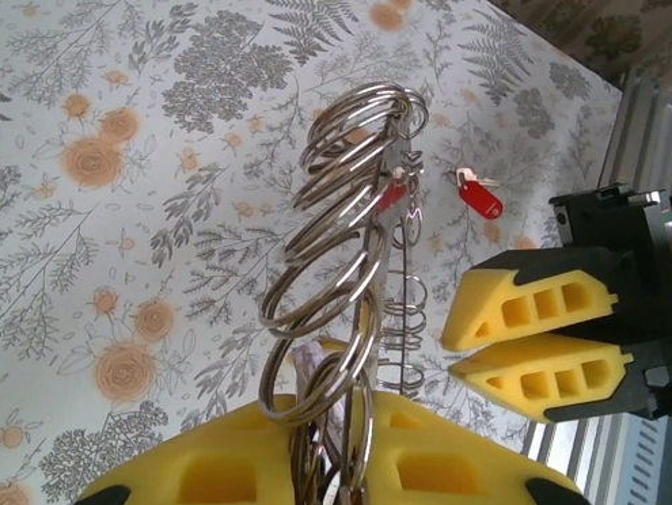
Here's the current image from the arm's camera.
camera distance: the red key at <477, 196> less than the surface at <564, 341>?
no
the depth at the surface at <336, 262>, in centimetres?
46.2 centimetres
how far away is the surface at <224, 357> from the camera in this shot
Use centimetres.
40.4 centimetres
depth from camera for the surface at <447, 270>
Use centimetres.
49.8 centimetres
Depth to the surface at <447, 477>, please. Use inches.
2.9 inches
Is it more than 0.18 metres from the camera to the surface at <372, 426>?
no
